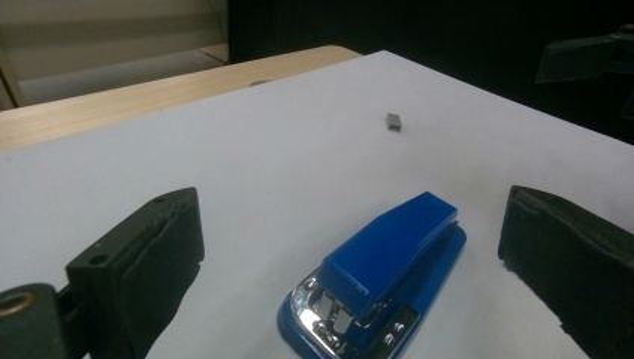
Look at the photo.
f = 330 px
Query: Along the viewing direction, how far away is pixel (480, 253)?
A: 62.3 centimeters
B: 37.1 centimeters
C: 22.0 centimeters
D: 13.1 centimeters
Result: C
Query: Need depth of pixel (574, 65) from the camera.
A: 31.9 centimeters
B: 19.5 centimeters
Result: B
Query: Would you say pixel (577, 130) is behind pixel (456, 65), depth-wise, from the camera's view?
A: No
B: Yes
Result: A
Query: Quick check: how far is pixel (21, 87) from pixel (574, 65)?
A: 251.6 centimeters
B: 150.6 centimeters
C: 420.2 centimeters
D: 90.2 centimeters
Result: B
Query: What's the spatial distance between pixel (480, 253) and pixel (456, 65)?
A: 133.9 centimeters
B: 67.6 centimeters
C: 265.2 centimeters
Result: B
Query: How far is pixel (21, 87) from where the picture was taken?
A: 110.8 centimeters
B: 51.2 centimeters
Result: A
